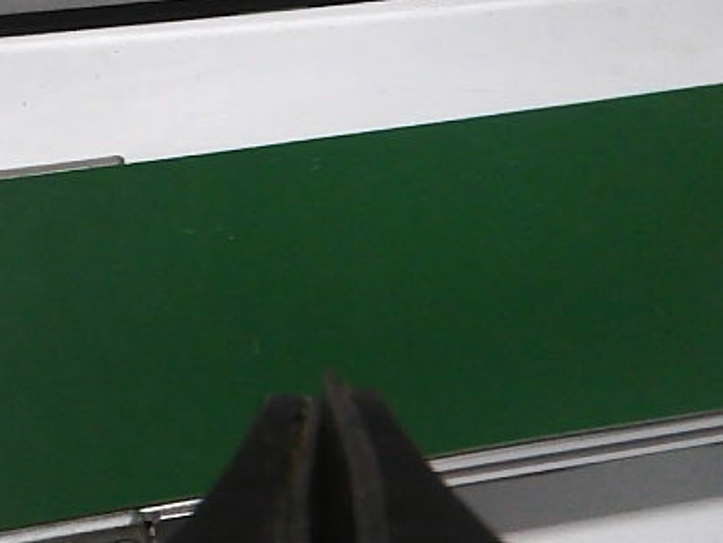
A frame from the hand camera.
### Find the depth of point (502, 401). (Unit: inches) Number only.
11.8

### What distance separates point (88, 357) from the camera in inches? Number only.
12.1

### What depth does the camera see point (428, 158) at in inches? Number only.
14.5

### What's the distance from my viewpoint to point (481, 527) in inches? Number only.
3.3

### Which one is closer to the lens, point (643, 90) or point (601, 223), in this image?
point (601, 223)

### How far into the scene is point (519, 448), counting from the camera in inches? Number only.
11.5

